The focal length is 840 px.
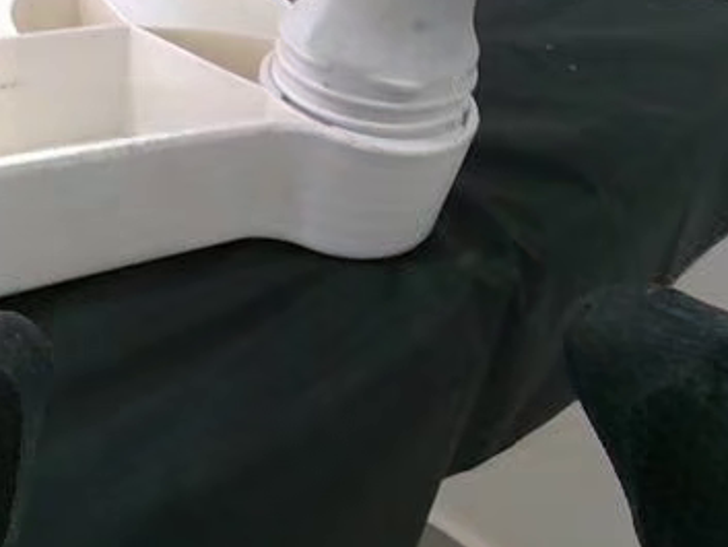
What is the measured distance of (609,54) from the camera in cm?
36.6

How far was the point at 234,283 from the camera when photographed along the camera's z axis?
20.7cm

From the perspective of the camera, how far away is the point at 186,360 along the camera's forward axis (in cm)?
18.5

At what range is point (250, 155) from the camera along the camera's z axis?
194mm

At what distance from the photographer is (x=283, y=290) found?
0.21 m

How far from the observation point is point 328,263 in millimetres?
223

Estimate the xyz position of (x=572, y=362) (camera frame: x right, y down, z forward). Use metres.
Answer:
(0.024, 0.010, 0.100)

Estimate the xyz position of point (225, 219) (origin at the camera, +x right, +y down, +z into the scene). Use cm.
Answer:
(-3.4, -1.3, 20.4)

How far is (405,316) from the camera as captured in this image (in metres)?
0.22

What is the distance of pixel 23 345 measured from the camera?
0.297 ft

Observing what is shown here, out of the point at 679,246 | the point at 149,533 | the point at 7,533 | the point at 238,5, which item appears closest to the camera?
the point at 7,533

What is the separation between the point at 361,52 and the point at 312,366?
72mm

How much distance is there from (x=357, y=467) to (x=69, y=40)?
0.408ft

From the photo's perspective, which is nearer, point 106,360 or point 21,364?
point 21,364

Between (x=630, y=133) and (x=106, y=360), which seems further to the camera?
(x=630, y=133)

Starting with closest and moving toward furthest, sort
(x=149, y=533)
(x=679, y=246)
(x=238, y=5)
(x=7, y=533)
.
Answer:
1. (x=7, y=533)
2. (x=149, y=533)
3. (x=238, y=5)
4. (x=679, y=246)

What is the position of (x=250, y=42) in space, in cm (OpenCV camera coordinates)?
(-3.0, -6.2, 22.2)

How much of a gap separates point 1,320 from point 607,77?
29.9 centimetres

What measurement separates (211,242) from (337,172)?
0.119 ft

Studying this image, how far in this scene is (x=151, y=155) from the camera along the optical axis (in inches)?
6.98

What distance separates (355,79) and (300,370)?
0.07 meters

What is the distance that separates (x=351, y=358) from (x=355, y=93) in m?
0.06

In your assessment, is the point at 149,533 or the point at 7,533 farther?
the point at 149,533
